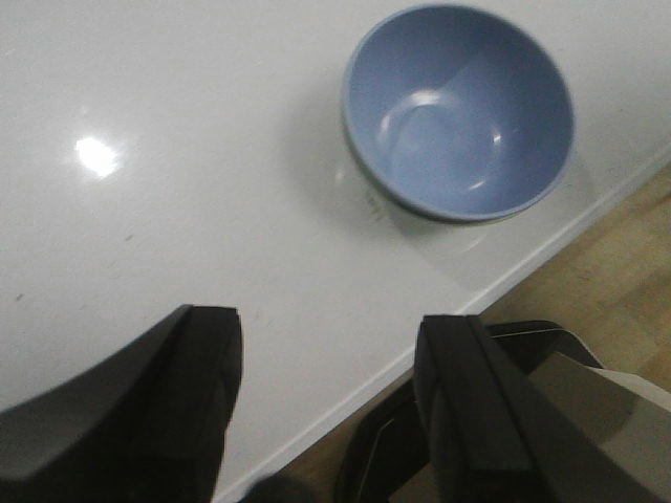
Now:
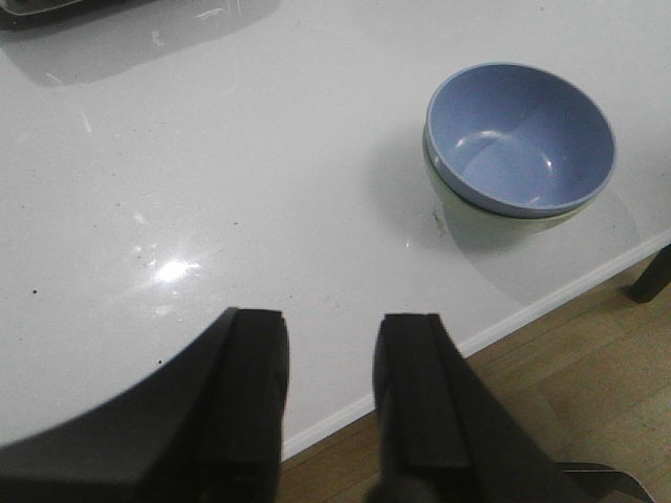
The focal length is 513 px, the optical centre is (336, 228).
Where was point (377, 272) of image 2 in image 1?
[311, 279]
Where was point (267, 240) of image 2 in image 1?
[176, 253]
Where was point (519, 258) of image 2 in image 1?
[467, 241]
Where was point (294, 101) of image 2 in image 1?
[181, 51]
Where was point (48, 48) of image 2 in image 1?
out of view
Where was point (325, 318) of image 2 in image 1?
[257, 342]
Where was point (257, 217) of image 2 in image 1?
[159, 224]
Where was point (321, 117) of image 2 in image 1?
[219, 73]
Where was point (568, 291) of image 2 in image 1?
[520, 274]
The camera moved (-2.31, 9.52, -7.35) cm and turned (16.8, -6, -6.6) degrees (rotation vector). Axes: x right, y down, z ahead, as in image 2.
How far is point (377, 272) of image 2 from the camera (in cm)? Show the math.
Same point in image 1: (311, 279)
Lens distortion: small
Corrected for the turn = (311, 279) rotated by (-16.8, 6, 6.6) degrees = (350, 440)
Shift in y = 440 - 272 = 168 px
Pixels from centre = 440 - 228 = 212 px
Depth = (focal length * move down - pixels from centre * move ahead) / shift = (513 * 9.52 - 212 * (-7.35)) / 168 = (4883.76 - (-1558.2)) / 168 = 6441.96 / 168 = 38.3 cm
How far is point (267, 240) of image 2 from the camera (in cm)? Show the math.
Same point in image 1: (176, 253)
Lens distortion: small
Corrected for the turn = (176, 253) rotated by (-16.8, 6, 6.6) degrees = (216, 391)
Shift in y = 391 - 240 = 151 px
Pixels from centre = 391 - 228 = 163 px
Depth = (focal length * move down - pixels from centre * move ahead) / shift = (513 * 9.52 - 163 * (-7.35)) / 151 = (4883.76 - (-1198.05)) / 151 = 6081.81 / 151 = 40.3 cm
